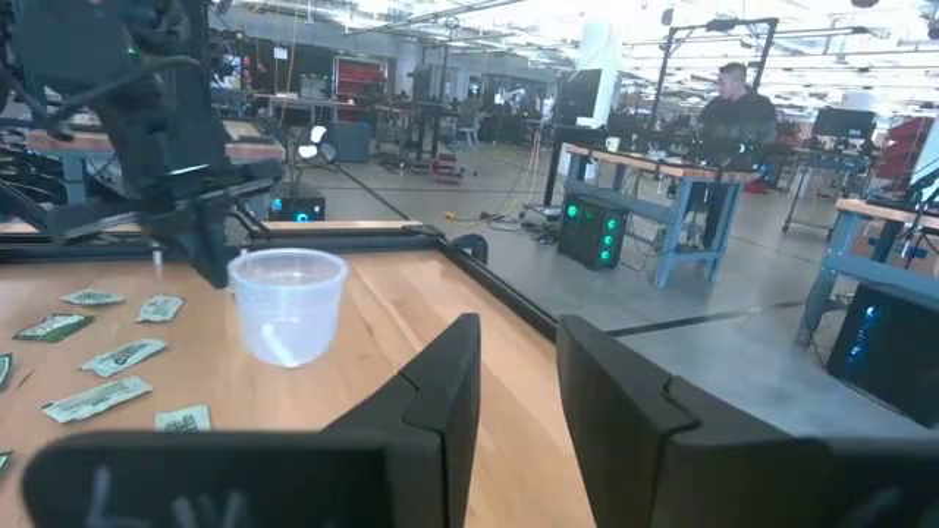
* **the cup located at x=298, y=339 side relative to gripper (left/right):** left
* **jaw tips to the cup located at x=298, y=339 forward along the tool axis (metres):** 0.276
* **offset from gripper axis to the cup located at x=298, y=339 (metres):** left by 0.162 / down by 0.156
